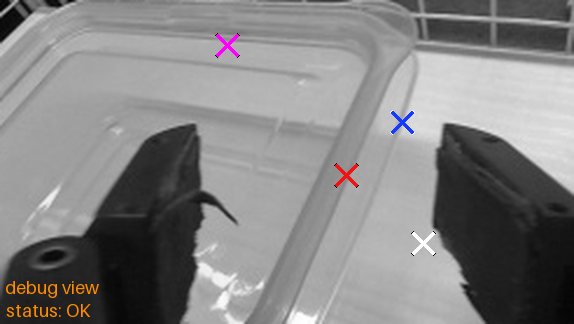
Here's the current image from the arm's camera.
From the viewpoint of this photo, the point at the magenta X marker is 168mm away.
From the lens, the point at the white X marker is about 149mm away.
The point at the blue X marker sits 176mm from the camera.
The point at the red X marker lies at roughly 111mm from the camera.
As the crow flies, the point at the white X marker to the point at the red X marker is 51mm.
